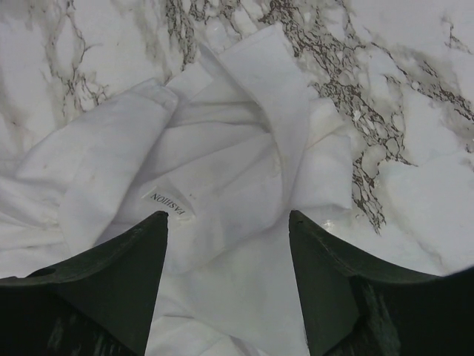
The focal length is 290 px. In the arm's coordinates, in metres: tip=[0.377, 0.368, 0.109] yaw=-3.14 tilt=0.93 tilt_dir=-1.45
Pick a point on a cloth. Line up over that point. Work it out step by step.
Cloth: pixel (227, 147)
Where the gripper would land: (243, 211)
Gap right in the picture ≈ -0.012 m
Gap up in the picture ≈ 0.045 m
Picture right, in the arm's axes = (cos(yaw), sin(yaw)) = (cos(-3.14), sin(-3.14)) = (-1.000, -0.002)
Picture up, in the arm's axes = (-sin(yaw), cos(yaw)) = (0.002, -1.000)
Move = gap right · picture right + gap up · picture up = -0.012 · (-1.000, -0.002) + 0.045 · (0.002, -1.000) = (0.012, -0.045) m
New position = tip + move = (0.377, 0.368) + (0.012, -0.045) = (0.389, 0.323) m
Length of the move = √(0.012² + (-0.045)²) = 0.047 m
Lined up already (within 0.02 m)? 0.047 ≥ 0.02, so no
